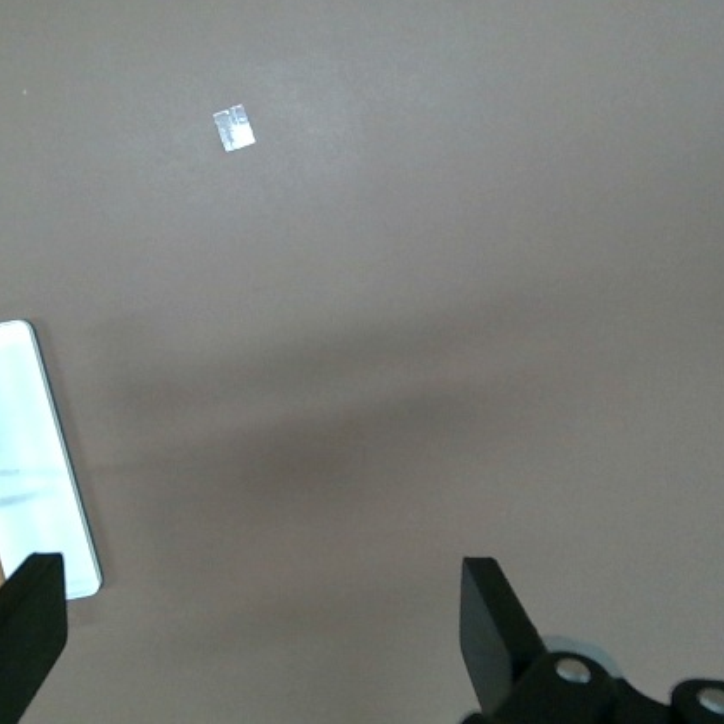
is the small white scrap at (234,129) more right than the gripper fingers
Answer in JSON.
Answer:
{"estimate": false}
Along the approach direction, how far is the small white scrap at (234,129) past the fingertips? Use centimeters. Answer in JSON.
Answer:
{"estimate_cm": 35.9}
